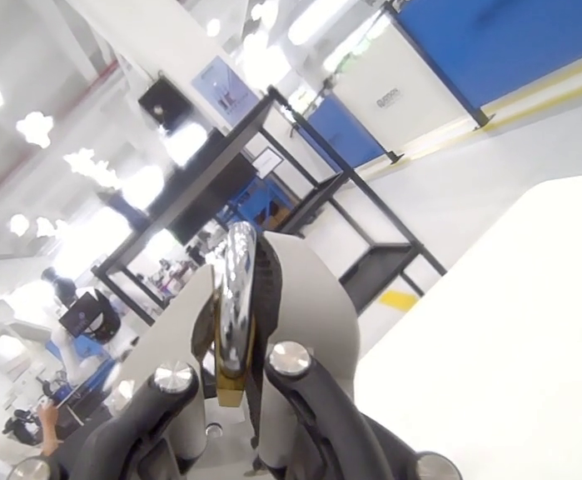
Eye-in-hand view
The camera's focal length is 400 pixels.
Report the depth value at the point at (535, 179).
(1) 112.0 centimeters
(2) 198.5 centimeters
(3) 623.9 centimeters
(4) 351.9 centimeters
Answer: (2) 198.5 centimeters
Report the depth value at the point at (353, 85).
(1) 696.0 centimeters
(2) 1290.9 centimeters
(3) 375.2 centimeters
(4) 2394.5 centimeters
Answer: (3) 375.2 centimeters
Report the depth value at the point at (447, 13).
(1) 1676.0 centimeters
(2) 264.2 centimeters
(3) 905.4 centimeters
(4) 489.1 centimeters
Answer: (2) 264.2 centimeters
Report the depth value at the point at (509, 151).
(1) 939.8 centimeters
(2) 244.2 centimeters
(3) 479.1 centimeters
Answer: (2) 244.2 centimeters
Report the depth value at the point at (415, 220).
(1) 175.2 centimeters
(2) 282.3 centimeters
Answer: (2) 282.3 centimeters
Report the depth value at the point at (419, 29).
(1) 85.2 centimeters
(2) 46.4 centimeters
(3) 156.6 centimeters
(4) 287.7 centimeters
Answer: (4) 287.7 centimeters
